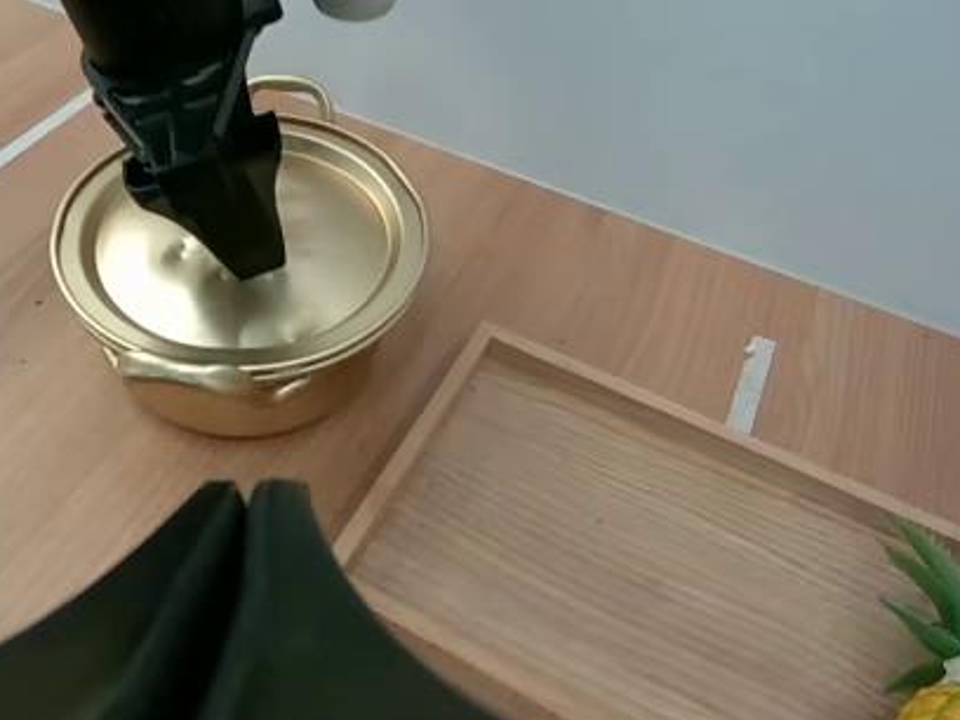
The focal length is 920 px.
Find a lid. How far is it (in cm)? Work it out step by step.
Location: (142, 281)
Opposite edges: (63, 292), (425, 218)
Apparent size = sqrt((425 - 63)**2 + (292 - 218)**2) = 369 px
True size ~ 16.4 cm
Depth = focal length * true size / apparent size = 920 * 16.4 / 369 = 40.9 cm
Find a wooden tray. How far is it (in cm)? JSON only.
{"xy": [655, 587], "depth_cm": 36.9}
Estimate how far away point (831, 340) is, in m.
0.49
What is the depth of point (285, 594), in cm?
8.4
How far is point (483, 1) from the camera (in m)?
0.51
